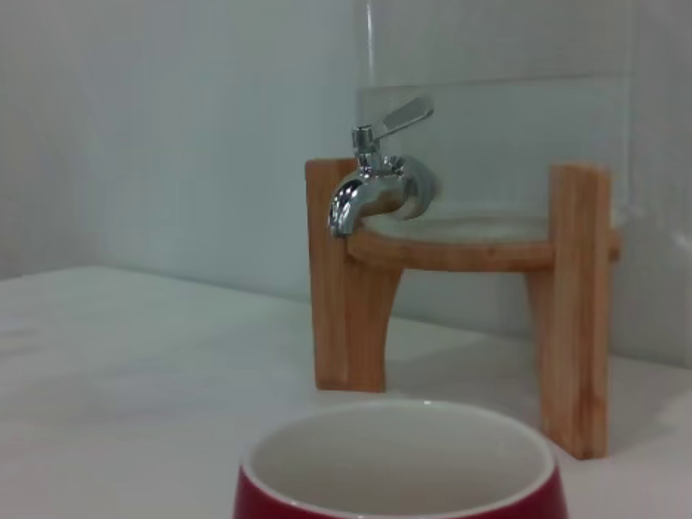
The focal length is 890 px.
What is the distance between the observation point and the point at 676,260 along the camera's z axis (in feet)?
1.911

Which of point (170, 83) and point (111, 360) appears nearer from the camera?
point (111, 360)

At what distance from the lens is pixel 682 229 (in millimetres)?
576

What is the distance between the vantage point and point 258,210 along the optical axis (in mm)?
835

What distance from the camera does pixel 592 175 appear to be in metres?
0.418

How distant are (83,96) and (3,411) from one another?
514 millimetres

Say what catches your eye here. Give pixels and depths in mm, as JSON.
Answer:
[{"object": "faucet", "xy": [374, 179], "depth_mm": 451}]

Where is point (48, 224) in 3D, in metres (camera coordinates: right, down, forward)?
(-0.362, -0.043, 1.079)

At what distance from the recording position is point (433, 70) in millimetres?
460

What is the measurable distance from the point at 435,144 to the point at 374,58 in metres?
0.056

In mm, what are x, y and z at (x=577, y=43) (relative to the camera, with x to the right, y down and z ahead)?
(119, -111, 468)

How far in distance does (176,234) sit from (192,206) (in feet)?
0.142

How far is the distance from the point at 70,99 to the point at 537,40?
0.678 m

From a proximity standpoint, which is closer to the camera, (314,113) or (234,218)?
(314,113)

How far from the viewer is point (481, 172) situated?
465 millimetres

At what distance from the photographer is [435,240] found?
461 mm

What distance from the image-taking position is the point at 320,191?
1.770 ft

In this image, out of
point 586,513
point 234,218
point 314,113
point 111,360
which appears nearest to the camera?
point 586,513
